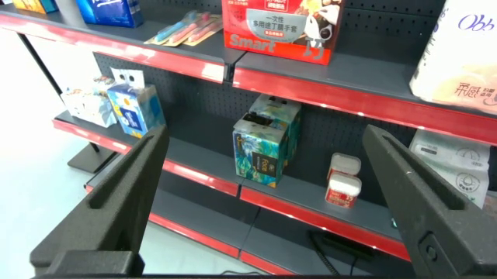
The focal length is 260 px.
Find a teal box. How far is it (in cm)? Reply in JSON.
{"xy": [135, 101], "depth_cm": 76.9}
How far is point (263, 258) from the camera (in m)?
0.93
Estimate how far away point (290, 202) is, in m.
0.72
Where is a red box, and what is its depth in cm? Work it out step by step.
Pixel: (283, 28)
Edges: (224, 32), (338, 32)
Size in pixels = 338 − 224 = 114 px
Real size ≈ 23.0 cm
Distance = focal length × real size ÷ size in pixels = 260 × 23.0 ÷ 114 = 52.5 cm
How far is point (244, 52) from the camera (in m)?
0.55
